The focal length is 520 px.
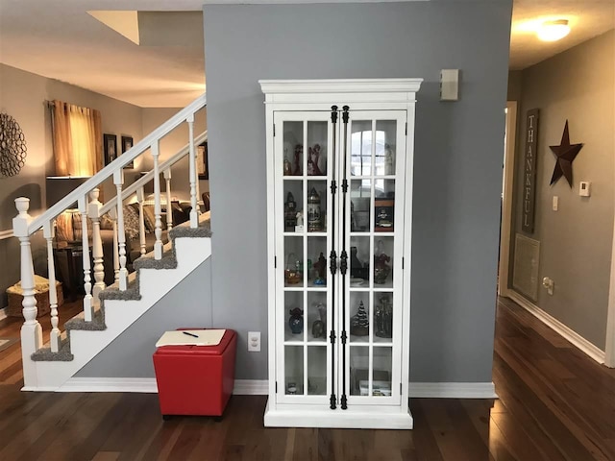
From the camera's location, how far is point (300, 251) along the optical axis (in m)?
2.74

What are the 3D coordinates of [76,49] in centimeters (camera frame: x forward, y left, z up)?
(409, 184, 144)

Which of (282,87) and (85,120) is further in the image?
(85,120)

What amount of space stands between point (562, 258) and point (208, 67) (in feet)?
10.3

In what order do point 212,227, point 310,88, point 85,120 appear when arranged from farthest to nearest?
point 85,120 > point 212,227 > point 310,88

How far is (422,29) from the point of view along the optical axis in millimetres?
2855

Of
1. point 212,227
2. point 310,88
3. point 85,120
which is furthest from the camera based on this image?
point 85,120

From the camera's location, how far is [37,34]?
3.60 m

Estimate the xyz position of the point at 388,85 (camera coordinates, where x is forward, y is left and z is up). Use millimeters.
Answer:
(2529, -399, 710)

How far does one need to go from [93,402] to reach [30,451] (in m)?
0.52

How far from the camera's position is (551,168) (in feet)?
14.4

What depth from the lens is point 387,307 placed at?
274 cm

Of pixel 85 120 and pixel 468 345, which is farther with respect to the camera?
pixel 85 120

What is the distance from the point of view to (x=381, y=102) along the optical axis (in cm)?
256

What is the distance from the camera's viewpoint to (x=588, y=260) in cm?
380

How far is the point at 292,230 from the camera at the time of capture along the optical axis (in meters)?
2.71

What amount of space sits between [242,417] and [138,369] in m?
0.77

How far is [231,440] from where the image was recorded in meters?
2.62

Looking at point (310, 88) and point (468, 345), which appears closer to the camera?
point (310, 88)

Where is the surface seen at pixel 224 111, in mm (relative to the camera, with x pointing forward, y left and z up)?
(2963, 478, 683)

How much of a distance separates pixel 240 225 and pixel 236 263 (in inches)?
9.2

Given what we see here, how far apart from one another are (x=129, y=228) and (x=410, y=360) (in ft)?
12.0

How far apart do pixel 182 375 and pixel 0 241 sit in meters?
2.94
